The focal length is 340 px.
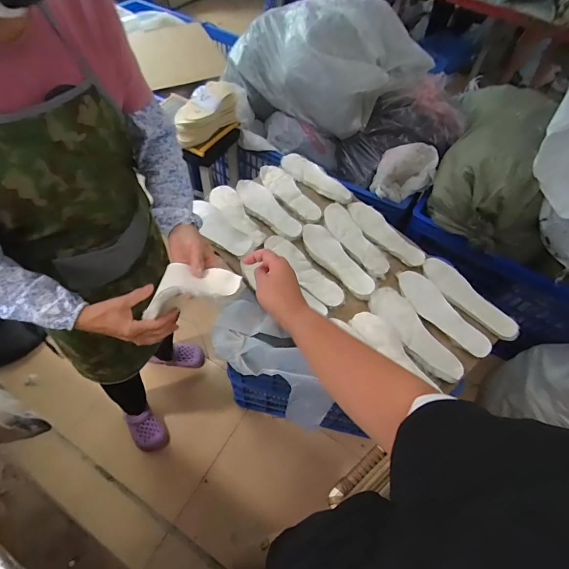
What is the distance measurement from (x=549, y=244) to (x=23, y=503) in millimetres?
1695

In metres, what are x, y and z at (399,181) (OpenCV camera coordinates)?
(0.413, -0.371, 1.234)

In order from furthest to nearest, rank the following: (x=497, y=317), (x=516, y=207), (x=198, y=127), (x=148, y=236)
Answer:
(x=198, y=127), (x=516, y=207), (x=497, y=317), (x=148, y=236)

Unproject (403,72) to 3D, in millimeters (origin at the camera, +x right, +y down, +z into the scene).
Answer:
(409, -731, 1187)

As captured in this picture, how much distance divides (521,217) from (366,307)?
561 mm

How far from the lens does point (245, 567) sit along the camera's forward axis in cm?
106.8

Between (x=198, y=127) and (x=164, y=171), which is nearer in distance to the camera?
(x=164, y=171)

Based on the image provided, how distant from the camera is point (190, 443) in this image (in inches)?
49.40

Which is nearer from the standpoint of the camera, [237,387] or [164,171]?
[164,171]

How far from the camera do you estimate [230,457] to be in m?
1.25

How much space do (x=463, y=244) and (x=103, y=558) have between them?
1.45 m

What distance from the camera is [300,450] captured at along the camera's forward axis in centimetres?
123.0

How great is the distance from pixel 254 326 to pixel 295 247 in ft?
0.86

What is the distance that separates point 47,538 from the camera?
0.96 m

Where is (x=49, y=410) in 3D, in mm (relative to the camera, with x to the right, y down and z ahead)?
(-890, 478, 1300)

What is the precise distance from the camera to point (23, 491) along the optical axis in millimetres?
1006

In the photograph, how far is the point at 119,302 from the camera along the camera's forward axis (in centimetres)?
56.9

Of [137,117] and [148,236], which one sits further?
[148,236]

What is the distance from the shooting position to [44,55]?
0.45 metres

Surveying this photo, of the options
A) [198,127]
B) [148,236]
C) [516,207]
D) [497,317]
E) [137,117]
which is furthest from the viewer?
[198,127]

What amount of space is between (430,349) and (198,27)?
188.5 centimetres

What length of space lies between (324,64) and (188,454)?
1.39m

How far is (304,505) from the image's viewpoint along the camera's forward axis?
45.51 inches
